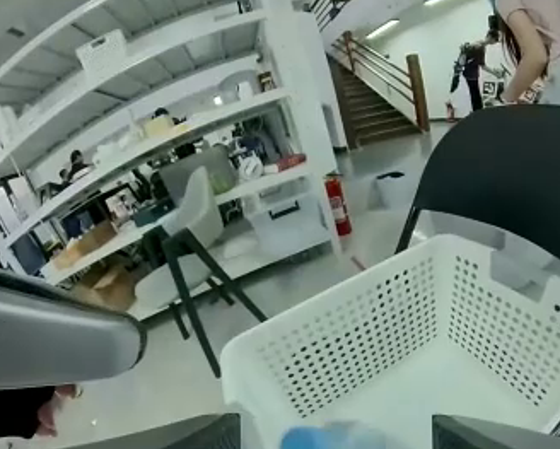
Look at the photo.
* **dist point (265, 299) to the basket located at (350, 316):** 120 cm
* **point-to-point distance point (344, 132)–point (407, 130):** 115 cm
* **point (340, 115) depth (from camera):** 368 cm
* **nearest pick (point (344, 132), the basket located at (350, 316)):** The basket located at (350, 316)
